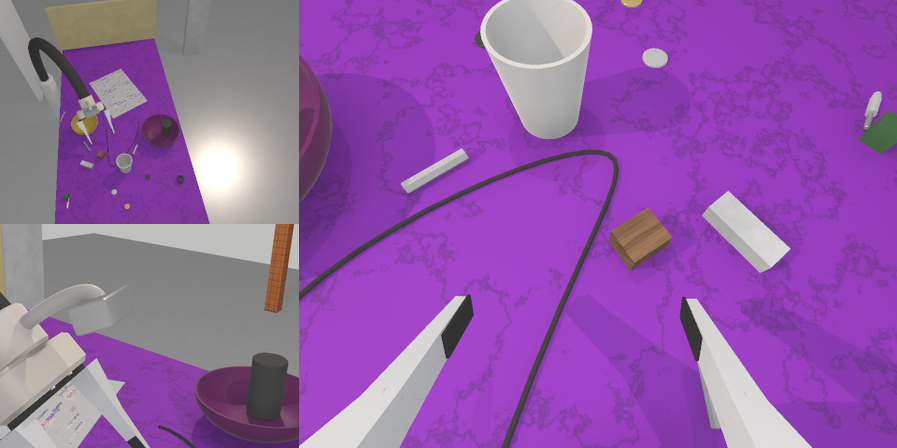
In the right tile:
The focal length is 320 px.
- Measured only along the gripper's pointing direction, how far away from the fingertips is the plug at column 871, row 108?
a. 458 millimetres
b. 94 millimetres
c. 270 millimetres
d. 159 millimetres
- d
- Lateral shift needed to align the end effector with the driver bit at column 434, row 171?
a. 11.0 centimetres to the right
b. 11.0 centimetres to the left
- b
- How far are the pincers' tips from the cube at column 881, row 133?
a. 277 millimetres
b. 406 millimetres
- a
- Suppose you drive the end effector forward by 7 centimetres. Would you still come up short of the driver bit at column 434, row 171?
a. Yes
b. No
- a
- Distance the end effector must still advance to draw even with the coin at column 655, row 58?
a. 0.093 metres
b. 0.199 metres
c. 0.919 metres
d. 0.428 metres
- b
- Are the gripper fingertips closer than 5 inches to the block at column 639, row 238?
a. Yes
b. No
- a
